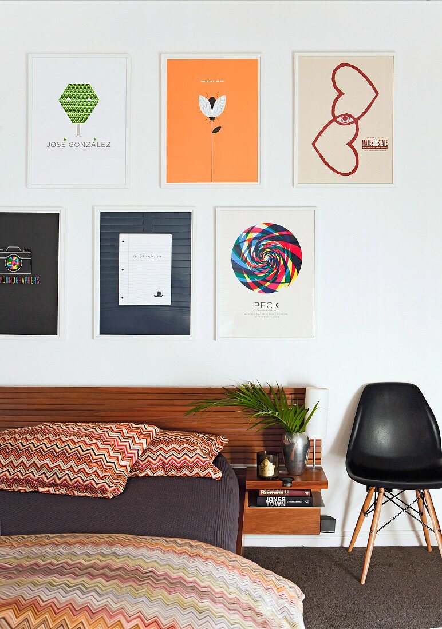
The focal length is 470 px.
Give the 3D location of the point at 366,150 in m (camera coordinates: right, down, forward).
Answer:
(0.82, -0.93, 2.64)

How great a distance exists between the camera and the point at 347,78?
2629 millimetres

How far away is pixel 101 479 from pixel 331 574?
1257 mm

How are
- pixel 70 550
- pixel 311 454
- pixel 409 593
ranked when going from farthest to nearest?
pixel 311 454 → pixel 409 593 → pixel 70 550

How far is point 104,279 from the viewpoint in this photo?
266 cm

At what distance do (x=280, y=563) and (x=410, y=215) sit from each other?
204 centimetres

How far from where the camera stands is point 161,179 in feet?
8.70

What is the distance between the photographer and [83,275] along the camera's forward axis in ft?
8.79

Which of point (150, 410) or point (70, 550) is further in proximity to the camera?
point (150, 410)

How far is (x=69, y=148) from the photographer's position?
2.65 m

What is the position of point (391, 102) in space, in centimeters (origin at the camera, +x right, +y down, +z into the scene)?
(97, -120, 263)

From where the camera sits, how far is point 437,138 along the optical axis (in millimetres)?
2646

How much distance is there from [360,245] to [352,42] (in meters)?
1.14

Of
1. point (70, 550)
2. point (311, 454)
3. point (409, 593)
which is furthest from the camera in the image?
point (311, 454)

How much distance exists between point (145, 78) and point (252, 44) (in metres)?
0.63

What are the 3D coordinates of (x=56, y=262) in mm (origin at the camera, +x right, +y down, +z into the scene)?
(-942, -301, 2676)

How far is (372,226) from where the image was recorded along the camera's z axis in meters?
2.66

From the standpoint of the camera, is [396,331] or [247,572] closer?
[247,572]

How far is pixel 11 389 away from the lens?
2.63m

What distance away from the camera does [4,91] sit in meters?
2.67

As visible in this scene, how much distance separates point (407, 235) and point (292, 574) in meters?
1.92

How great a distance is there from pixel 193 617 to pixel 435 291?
7.22 feet

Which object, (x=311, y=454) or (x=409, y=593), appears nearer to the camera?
(x=409, y=593)
